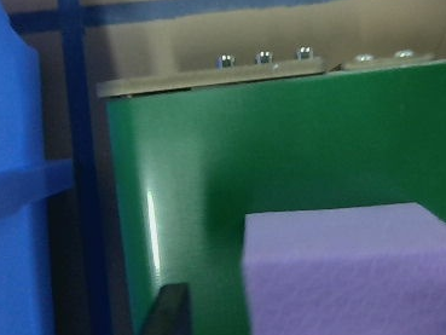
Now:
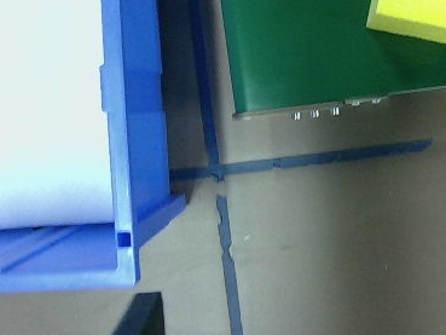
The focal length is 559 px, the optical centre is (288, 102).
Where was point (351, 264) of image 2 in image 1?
out of view
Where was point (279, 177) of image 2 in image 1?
out of view
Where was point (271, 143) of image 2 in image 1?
out of view
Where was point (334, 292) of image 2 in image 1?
out of view
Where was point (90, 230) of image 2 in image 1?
out of view
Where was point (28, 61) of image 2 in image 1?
out of view
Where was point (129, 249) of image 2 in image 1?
out of view
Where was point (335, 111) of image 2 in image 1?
out of view
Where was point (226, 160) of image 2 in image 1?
out of view
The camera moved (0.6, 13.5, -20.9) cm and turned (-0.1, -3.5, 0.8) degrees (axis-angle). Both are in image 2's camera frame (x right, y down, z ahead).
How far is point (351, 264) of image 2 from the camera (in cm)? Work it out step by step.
Same point in image 1: out of view, so can't triangulate
Depth by eye ≈ 47.0 cm
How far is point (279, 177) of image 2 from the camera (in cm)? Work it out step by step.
Same point in image 1: out of view, so can't triangulate
Depth by eye ≈ 47.3 cm
